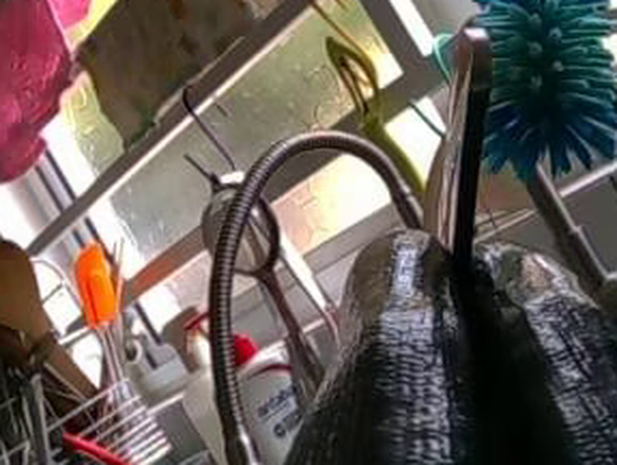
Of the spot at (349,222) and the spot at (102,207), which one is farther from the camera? The spot at (102,207).
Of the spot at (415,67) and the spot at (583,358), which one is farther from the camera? The spot at (415,67).
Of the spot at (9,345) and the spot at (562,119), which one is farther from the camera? The spot at (9,345).
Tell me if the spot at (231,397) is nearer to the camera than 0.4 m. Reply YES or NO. NO.
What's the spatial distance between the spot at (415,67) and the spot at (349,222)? ~0.191 m.
